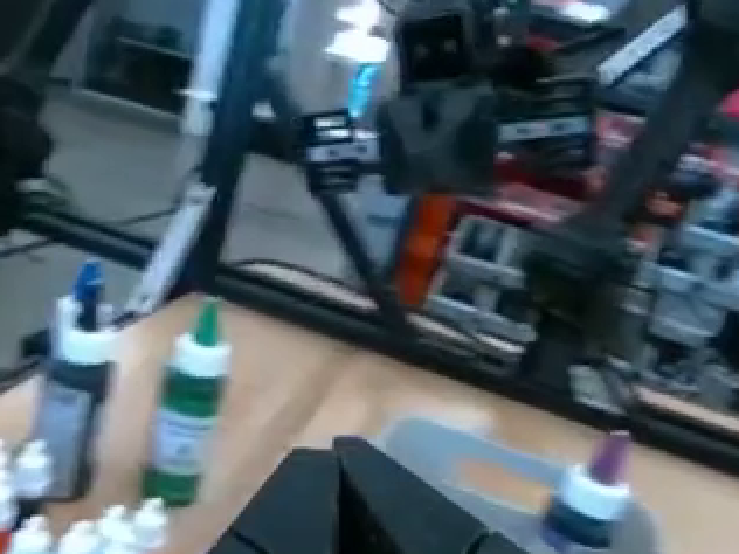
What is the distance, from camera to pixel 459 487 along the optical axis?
42.4cm

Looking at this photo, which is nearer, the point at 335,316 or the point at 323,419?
the point at 323,419

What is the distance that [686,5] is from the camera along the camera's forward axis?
0.682 metres

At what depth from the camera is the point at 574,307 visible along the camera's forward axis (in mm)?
724

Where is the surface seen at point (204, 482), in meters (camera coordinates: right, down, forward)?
(-0.101, 0.125, 0.443)

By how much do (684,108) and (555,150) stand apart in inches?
11.13

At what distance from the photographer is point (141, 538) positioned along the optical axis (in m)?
0.323

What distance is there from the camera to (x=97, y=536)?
304mm

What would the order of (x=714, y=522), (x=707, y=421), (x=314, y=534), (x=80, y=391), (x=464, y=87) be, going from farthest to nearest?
(x=707, y=421)
(x=714, y=522)
(x=464, y=87)
(x=80, y=391)
(x=314, y=534)

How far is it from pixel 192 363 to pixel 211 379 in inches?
0.54

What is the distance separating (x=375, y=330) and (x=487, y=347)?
125 millimetres

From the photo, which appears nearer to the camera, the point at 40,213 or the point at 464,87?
the point at 464,87

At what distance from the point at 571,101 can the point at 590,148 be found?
1.19 inches

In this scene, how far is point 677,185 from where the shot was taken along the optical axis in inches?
86.78

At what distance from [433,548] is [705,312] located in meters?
2.302

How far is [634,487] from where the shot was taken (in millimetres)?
627

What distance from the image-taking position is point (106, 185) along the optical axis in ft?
11.595

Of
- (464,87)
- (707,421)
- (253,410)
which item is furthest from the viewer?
(707,421)

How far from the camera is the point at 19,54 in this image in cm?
74.3

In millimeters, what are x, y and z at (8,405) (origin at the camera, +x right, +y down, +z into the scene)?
(-232, 82, 454)

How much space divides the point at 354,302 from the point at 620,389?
10.76 inches

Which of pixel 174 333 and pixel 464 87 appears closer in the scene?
pixel 464 87

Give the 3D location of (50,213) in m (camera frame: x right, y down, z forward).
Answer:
(-0.357, -0.071, 0.810)
